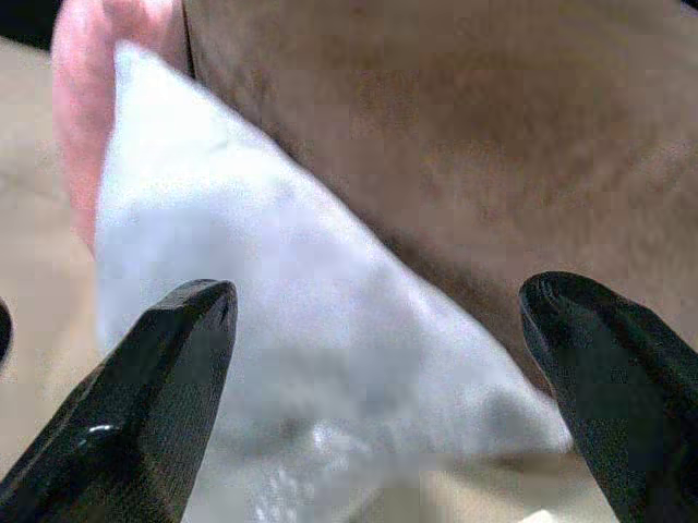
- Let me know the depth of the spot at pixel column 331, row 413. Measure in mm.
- 158 millimetres
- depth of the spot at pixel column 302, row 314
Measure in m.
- 0.160 metres
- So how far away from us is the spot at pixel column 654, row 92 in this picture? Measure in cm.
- 25.1 centimetres
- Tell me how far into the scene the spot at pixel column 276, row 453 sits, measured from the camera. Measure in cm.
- 17.0 centimetres
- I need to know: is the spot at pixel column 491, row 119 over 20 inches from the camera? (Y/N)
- N
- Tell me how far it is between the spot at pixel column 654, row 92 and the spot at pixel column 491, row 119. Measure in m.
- 0.105 metres
